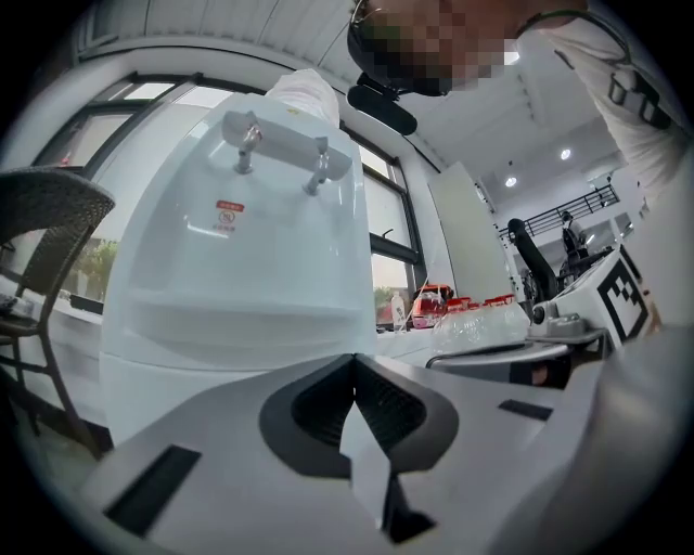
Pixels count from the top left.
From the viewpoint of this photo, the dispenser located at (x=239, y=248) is 16.2 centimetres away.
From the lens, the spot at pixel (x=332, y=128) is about 27.4 centimetres away.
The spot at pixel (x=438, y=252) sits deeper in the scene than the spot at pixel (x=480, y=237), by 28.1 centimetres.
